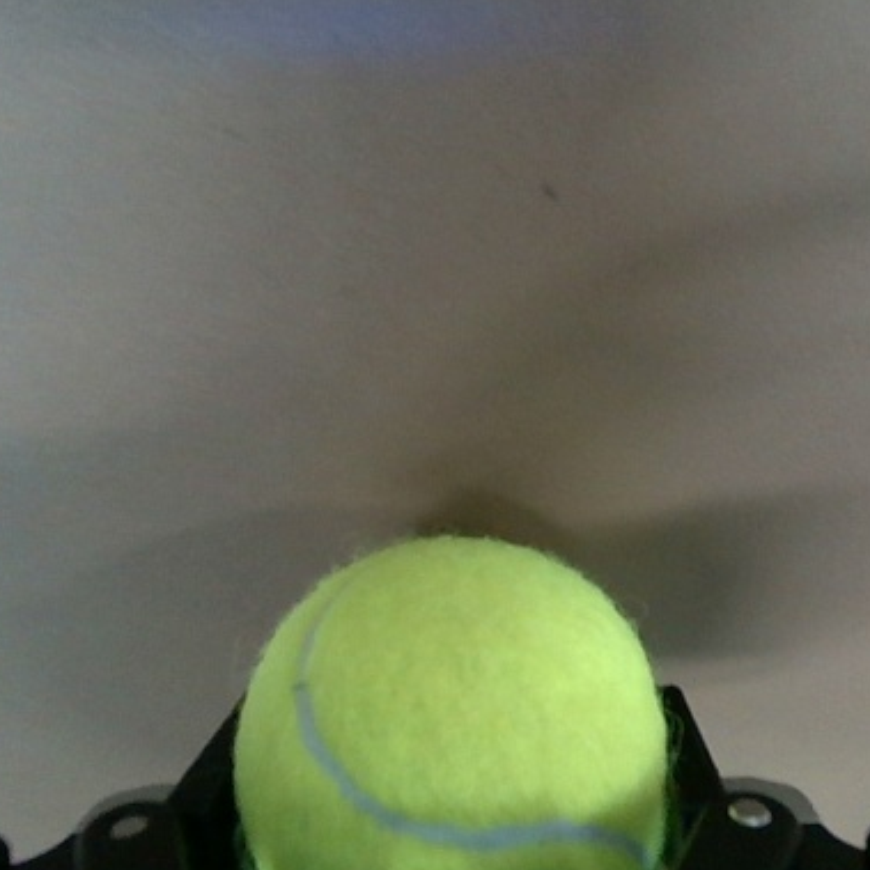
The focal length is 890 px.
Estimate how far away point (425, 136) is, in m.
0.112
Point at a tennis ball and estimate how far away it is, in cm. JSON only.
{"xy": [453, 756], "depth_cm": 11.2}
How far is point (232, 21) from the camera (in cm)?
10.5
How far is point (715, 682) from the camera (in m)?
0.177
